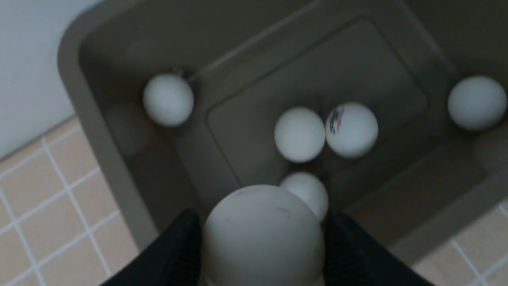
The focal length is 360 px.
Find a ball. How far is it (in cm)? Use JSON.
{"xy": [477, 99], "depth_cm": 26.7}
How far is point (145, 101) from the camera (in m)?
0.28
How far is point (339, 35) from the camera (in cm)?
31.9
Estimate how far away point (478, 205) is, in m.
0.20
